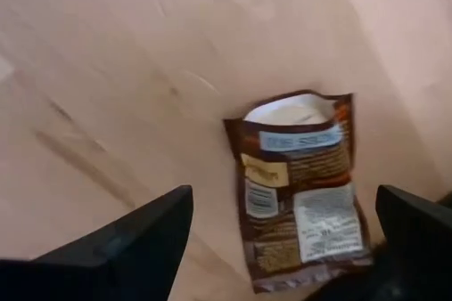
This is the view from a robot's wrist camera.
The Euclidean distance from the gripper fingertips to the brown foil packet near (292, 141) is 42 millimeters.
